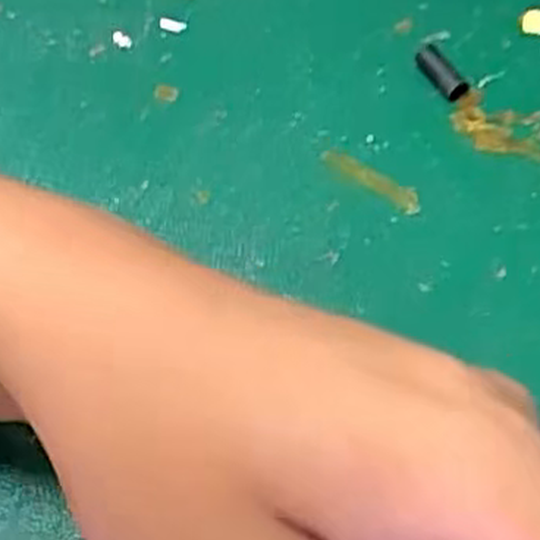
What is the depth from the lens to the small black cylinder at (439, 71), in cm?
34.2
